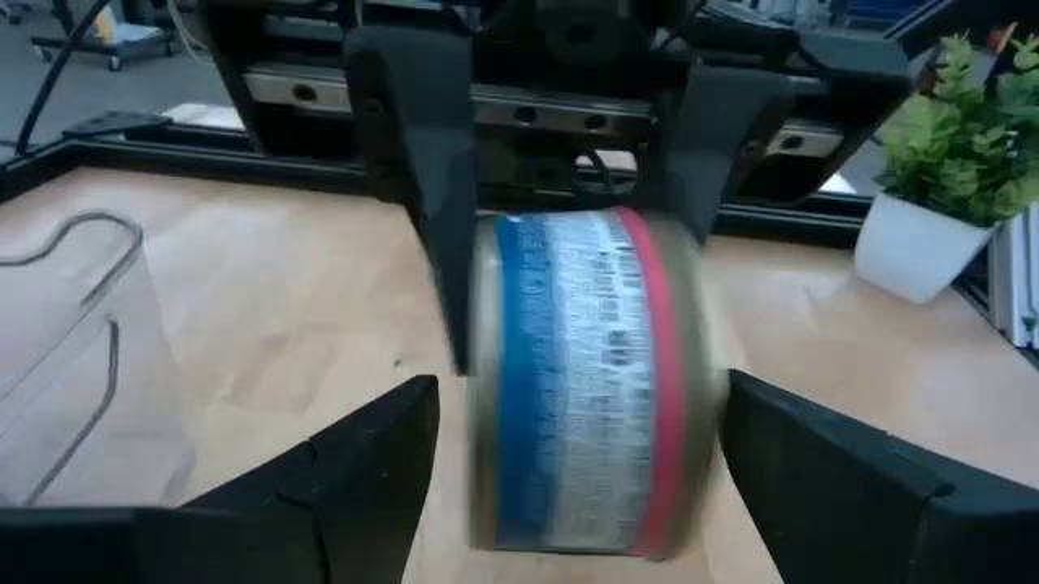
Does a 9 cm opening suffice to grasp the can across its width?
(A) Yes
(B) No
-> (A) Yes
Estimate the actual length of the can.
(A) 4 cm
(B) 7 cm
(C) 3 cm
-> (B) 7 cm
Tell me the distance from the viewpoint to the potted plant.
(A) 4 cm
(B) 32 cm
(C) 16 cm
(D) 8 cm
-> (B) 32 cm
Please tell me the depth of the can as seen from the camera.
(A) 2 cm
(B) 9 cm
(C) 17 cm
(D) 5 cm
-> (B) 9 cm
